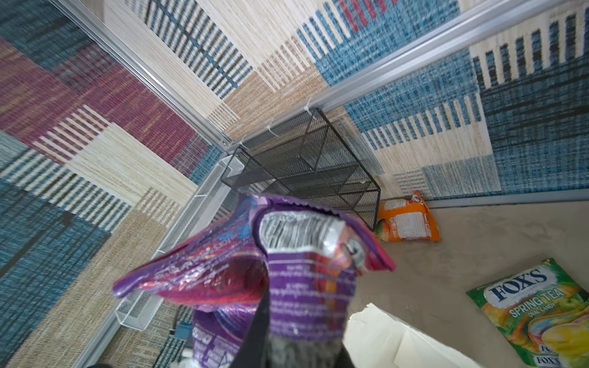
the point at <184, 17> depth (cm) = 42.0
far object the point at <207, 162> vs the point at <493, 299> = point at <207, 162>
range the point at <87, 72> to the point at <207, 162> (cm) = 34.6
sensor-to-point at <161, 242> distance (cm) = 55.6
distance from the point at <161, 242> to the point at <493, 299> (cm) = 72.8
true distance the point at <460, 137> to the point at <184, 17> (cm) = 60.2
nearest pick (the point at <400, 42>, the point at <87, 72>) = point at <400, 42>
